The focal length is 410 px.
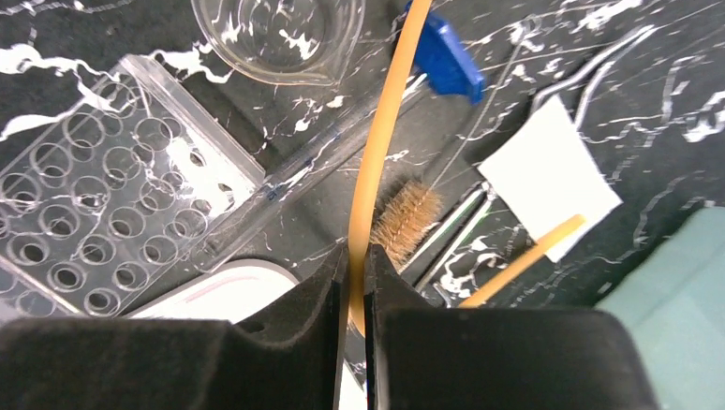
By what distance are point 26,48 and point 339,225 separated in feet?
0.555

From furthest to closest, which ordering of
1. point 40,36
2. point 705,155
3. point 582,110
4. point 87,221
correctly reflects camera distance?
point 705,155 → point 582,110 → point 87,221 → point 40,36

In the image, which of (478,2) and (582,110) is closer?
(478,2)

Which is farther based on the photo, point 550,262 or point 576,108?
point 550,262

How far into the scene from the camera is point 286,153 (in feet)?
0.721

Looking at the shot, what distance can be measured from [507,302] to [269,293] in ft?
0.515

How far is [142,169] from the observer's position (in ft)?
0.685

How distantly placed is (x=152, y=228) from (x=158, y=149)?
0.140 feet

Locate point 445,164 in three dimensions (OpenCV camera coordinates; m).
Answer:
(0.049, -0.024, 0.236)

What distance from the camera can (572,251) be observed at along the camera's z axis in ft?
0.880

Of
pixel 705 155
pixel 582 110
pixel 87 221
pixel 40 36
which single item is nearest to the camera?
pixel 40 36

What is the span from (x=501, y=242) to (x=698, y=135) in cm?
15.2

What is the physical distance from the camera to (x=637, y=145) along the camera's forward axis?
0.833 feet

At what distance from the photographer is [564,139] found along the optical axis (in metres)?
0.234

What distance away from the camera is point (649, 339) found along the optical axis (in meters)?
0.230

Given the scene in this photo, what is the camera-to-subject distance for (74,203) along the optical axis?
0.683 ft

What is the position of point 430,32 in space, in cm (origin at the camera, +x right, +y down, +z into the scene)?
(2.9, -7.4, 17.2)

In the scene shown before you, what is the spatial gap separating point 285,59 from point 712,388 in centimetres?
26.5

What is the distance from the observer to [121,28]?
0.628 ft

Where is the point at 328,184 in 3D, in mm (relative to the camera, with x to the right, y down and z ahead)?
(-19, -11, 228)

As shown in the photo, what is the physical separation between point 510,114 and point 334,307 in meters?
0.178

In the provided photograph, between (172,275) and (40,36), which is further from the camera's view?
(172,275)

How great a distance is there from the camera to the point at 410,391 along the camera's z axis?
3.1 centimetres
